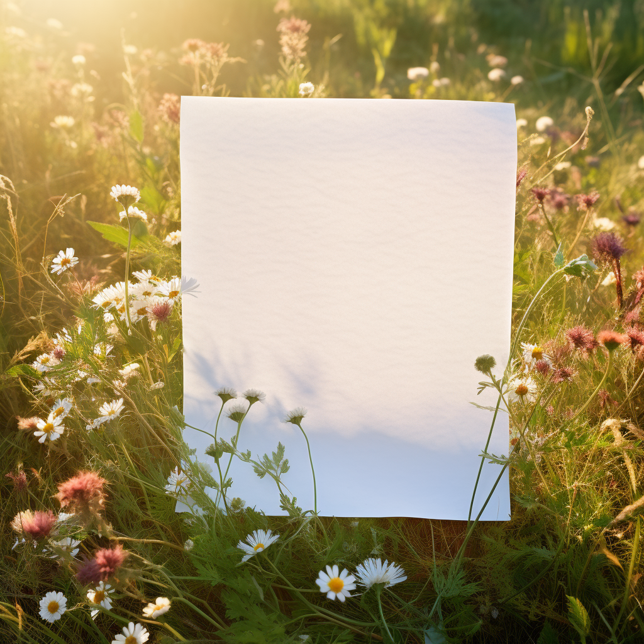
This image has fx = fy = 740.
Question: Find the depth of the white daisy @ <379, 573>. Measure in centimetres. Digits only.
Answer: 48.5

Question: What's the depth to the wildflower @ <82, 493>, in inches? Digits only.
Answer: 17.5

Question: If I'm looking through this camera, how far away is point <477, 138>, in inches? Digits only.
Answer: 24.9

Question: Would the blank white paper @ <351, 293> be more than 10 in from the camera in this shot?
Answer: yes

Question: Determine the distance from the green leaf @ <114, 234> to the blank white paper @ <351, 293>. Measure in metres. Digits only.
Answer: 0.219

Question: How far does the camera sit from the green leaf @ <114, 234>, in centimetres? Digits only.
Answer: 66.0

